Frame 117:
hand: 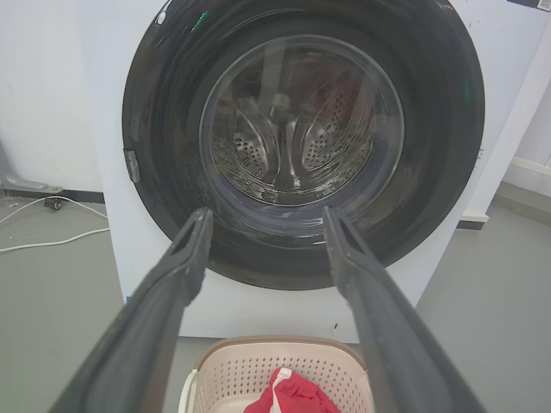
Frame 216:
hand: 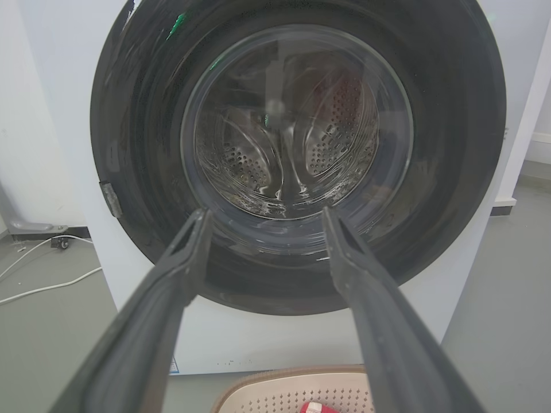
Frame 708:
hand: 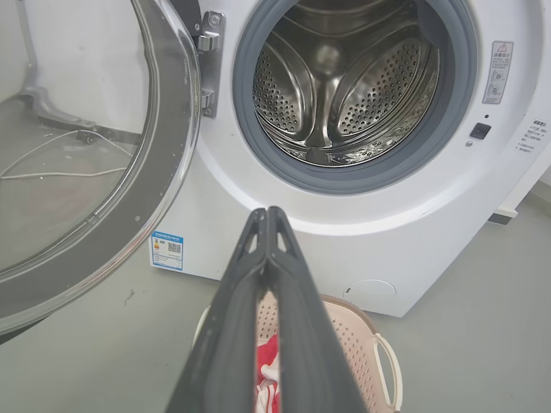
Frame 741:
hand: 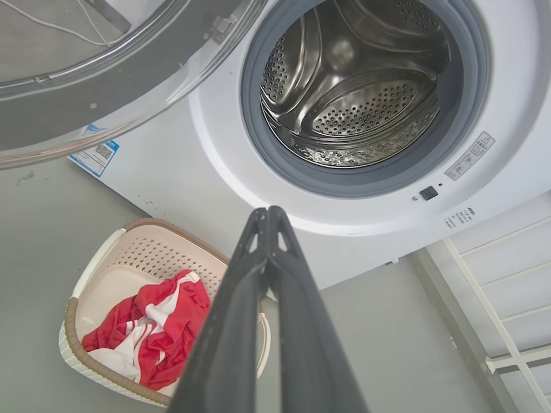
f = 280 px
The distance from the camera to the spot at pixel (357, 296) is 110cm.
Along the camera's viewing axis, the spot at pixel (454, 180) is 46cm out.
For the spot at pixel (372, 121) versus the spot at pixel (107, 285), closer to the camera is the spot at pixel (107, 285).
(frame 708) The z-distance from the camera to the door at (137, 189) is 32cm.
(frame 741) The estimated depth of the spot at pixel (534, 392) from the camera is 154cm.
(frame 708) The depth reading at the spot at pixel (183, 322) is 58cm.
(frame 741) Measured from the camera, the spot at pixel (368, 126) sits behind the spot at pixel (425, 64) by 14cm.
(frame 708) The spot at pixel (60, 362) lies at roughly 49cm from the camera.
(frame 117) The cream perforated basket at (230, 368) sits 52cm from the camera.
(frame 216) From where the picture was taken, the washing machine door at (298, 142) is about 41cm away.
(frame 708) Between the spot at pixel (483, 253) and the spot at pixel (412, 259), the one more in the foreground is the spot at pixel (412, 259).
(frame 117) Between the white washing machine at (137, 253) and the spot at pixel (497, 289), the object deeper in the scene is the spot at pixel (497, 289).
